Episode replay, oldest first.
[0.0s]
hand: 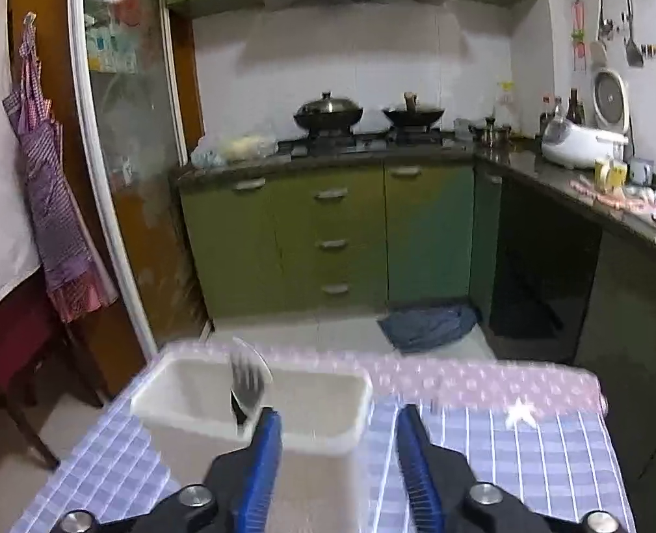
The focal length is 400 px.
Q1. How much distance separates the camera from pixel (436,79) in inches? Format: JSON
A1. {"answer_in": 77.6}

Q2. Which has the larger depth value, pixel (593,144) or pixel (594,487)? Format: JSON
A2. {"answer": "pixel (593,144)"}

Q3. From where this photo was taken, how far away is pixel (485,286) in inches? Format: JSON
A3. {"answer_in": 65.2}

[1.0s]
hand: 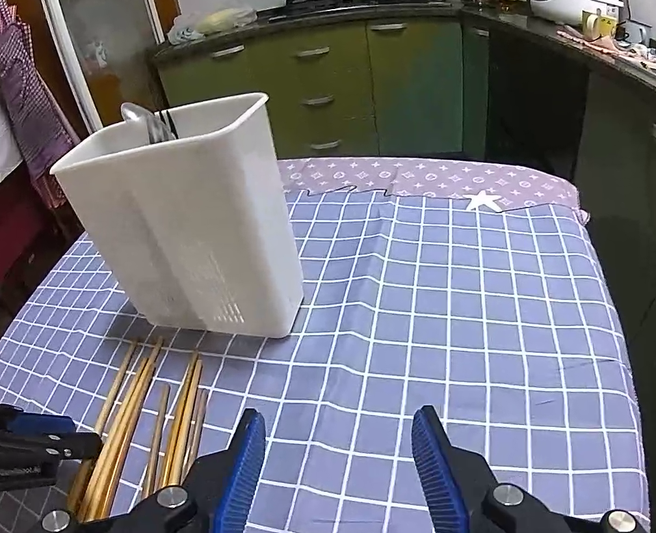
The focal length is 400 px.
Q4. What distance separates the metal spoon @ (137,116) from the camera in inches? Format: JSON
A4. {"answer_in": 9.3}

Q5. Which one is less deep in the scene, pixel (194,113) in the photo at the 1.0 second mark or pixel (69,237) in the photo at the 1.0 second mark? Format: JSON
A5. {"answer": "pixel (194,113) in the photo at the 1.0 second mark"}

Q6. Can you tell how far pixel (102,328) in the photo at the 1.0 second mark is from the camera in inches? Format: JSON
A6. {"answer_in": 12.7}

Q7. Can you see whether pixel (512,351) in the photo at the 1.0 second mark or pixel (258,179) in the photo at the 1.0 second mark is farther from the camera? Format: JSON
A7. {"answer": "pixel (512,351) in the photo at the 1.0 second mark"}

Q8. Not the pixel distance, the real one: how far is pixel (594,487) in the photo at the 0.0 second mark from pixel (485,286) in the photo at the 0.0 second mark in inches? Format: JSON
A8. {"answer_in": 57.6}

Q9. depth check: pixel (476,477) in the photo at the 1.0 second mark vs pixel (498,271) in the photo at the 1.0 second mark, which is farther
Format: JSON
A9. {"answer": "pixel (498,271) in the photo at the 1.0 second mark"}

